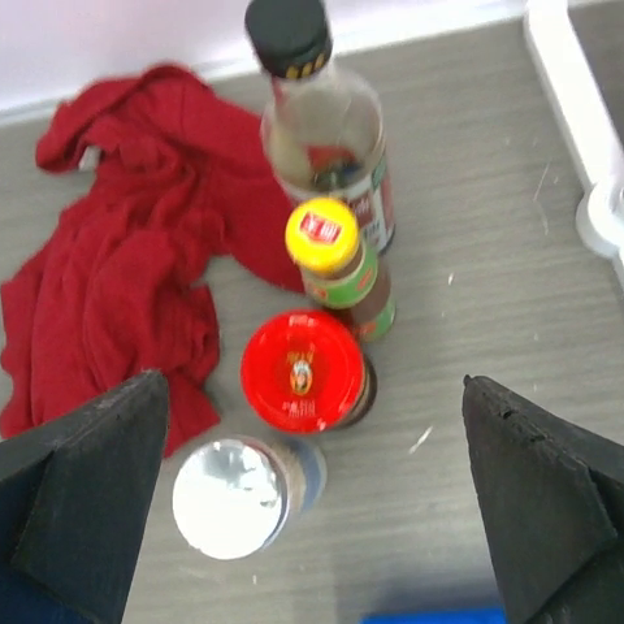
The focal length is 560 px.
Ignoring left-right and up-down, how far ahead of the fingers along the tool axis is the black-capped bottle at x=321, y=116? Use millimeters. Digits only.
=> 146
Should the end effector go left or right so it's aligned with the red cloth at x=107, y=304?
=> left
is the gripper right of the silver-lidded jar at x=248, y=481
True or false?
=> True
distance from fingertips to the black cap at x=284, y=44? Use millimeters. Digits only.
=> 129
Moving forward 60 mm along where it's aimed, does the hand stay short of the silver-lidded jar at x=248, y=481? True or false?
=> False
How far past the fingertips, in the pointing direction, is the red-capped jar at x=306, y=369? Use millimeters. Digits only.
=> 86
